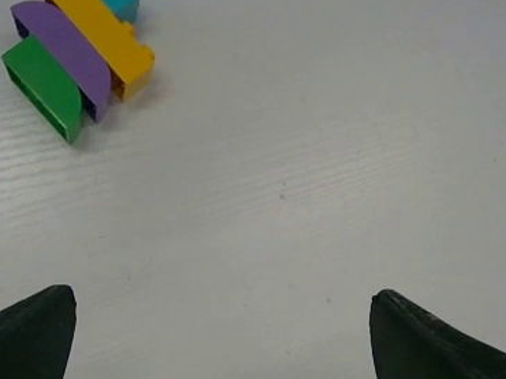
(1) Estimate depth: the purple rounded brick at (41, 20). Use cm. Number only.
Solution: 26.5
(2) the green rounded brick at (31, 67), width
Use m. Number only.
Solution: 0.021
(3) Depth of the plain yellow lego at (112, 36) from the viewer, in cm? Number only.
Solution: 27.3
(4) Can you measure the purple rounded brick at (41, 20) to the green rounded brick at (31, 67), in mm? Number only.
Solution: 25
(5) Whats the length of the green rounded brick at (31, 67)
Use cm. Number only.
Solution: 4.8
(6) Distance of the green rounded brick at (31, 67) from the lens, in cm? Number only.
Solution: 26.2
